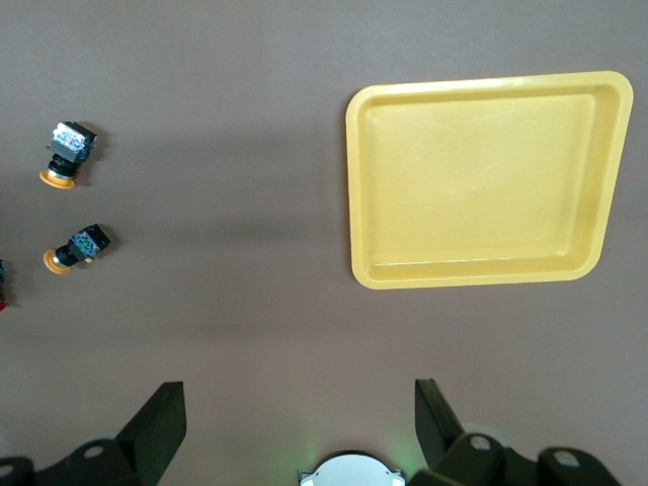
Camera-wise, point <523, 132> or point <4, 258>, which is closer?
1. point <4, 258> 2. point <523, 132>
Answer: 2
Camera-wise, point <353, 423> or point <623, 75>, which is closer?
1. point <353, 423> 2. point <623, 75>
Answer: 2
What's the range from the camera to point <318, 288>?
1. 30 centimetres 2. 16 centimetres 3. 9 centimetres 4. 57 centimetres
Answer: 4
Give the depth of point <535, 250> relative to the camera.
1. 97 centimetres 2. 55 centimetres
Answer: 2
